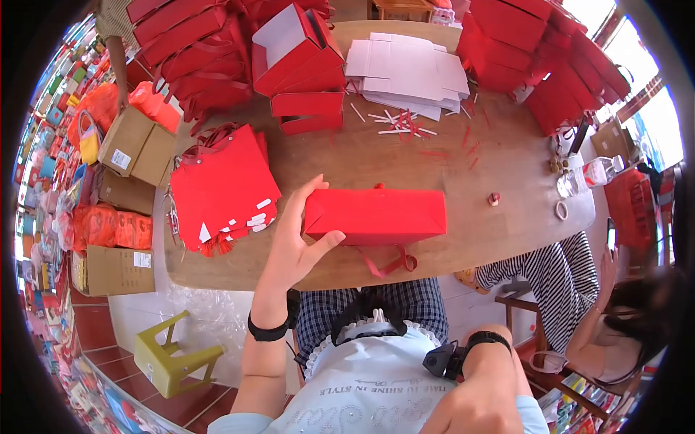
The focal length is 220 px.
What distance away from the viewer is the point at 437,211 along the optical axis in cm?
26.5

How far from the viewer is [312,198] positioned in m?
0.273

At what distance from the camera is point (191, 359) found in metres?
0.717

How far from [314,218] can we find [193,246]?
32.6 centimetres

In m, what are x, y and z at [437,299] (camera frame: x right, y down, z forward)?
(0.237, 0.218, 0.546)

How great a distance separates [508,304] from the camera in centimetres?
94.3

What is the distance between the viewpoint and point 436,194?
27.1 centimetres

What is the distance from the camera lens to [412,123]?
43.3cm

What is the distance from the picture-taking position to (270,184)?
394mm

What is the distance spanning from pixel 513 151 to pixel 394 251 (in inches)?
15.84

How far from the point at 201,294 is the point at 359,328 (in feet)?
3.600

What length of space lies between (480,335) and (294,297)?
27.5 centimetres

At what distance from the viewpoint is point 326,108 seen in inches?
14.29

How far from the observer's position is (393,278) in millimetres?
371

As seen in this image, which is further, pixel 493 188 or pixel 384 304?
pixel 384 304

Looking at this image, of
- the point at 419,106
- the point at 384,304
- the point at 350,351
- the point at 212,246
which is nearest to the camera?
the point at 350,351

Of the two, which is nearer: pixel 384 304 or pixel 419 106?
pixel 419 106

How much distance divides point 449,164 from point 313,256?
1.101 feet

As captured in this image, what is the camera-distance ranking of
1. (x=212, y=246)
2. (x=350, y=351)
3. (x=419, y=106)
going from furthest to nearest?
(x=419, y=106)
(x=212, y=246)
(x=350, y=351)

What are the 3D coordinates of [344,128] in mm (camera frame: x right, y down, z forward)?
(-12, -190, 438)

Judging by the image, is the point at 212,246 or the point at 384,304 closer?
the point at 212,246

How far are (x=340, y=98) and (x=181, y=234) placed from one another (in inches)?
17.03

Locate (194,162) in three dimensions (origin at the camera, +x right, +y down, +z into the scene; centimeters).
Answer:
(-32.3, -12.0, 36.9)
